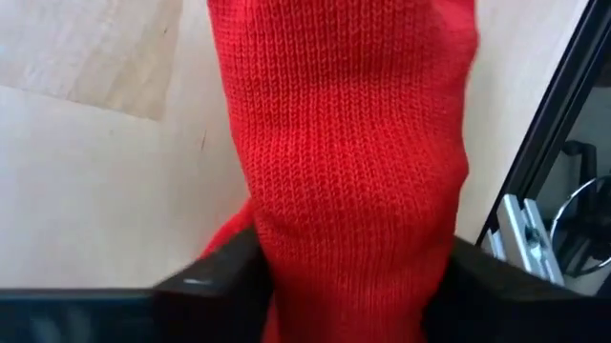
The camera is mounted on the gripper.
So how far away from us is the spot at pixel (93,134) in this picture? Looks like 3.9 in.
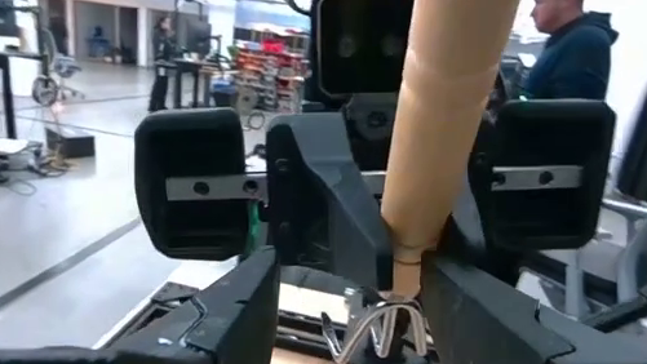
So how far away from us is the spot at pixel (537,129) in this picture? Looks like 6.8 in.
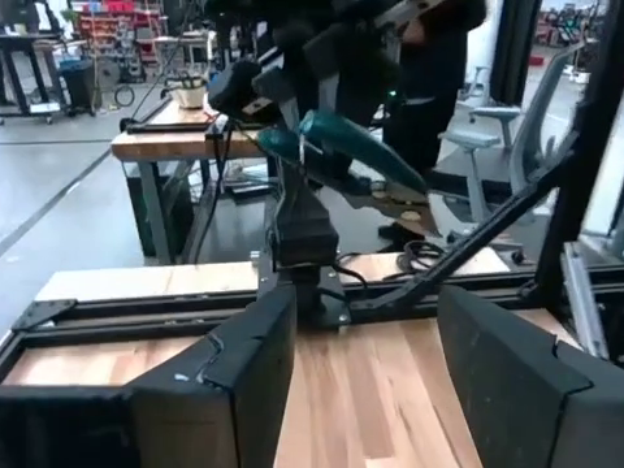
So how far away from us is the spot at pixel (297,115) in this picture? Looks like 10.1 in.
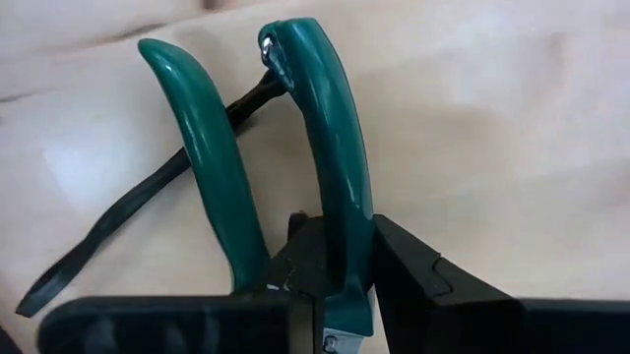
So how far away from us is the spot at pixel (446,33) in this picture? Looks like 3.2 in.
